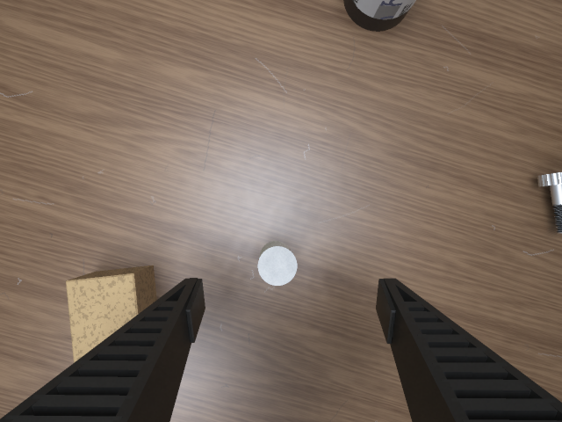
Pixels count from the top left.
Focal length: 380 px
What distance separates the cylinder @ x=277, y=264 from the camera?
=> 7.8 inches.
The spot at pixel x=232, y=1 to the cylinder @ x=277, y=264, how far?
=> 6.7 inches.
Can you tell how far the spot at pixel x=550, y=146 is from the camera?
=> 9.8 inches.
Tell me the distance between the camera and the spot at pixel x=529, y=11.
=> 9.9 inches.
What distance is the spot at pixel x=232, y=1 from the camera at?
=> 9.6 inches.
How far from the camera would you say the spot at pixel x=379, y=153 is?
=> 9.7 inches.
